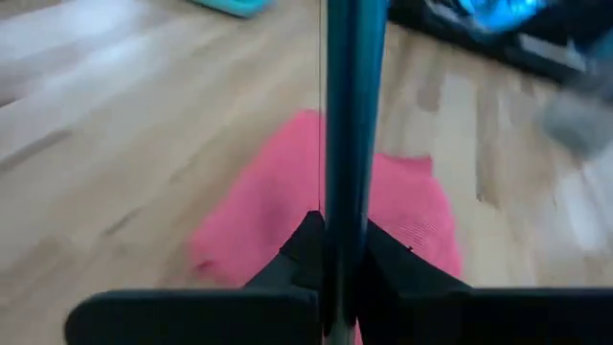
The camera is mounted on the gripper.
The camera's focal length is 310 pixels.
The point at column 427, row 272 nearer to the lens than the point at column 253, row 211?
yes
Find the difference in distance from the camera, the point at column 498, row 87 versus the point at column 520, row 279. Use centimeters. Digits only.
23.3
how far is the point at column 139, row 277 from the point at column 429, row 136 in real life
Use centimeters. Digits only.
29.8
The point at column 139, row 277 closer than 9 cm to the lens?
no
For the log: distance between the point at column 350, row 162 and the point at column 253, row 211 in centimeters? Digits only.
15.2
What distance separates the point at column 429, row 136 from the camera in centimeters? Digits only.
33.8
